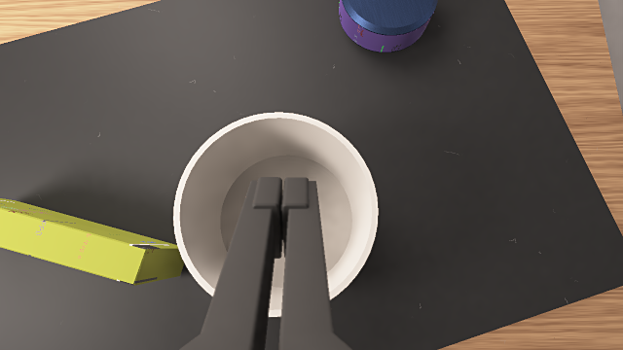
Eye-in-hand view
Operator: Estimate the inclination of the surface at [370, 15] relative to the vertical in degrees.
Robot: 90°
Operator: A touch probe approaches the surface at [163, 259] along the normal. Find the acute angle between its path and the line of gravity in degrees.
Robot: 90°
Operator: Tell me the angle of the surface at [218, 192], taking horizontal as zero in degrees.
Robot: 87°
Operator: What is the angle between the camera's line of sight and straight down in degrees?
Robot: 12°
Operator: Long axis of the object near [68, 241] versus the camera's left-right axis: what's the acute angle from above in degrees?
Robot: 15°
